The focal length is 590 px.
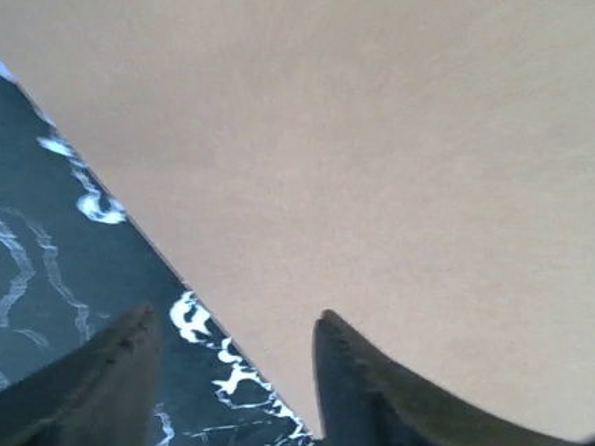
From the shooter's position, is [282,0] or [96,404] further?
[282,0]

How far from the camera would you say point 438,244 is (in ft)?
0.978

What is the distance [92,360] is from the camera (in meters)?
0.099

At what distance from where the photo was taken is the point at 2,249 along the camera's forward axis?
0.225m

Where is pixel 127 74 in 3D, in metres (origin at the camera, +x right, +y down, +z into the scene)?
(-0.060, -0.052, 0.206)

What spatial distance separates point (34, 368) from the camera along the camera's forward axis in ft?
0.852

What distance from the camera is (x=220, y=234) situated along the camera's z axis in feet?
0.833

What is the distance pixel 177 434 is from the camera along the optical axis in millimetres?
314

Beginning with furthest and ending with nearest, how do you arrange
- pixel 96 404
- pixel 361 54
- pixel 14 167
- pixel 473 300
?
pixel 473 300 > pixel 361 54 > pixel 14 167 > pixel 96 404

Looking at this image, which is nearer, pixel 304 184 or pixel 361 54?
pixel 361 54

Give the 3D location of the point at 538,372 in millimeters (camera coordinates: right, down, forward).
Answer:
(152, 96, 387)

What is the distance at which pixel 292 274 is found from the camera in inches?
10.98

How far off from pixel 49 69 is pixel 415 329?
226mm

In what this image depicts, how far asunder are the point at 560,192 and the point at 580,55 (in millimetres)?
70

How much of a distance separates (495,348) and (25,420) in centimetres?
32.9

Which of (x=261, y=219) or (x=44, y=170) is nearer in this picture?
(x=44, y=170)

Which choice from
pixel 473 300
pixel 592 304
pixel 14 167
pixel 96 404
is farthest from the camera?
pixel 592 304

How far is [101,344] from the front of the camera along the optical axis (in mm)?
109

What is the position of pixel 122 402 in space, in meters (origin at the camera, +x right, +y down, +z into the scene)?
(-0.032, 0.033, 0.104)

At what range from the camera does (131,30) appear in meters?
0.199

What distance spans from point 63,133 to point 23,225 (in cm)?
4.2

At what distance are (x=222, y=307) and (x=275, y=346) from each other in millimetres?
42

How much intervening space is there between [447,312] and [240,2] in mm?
202
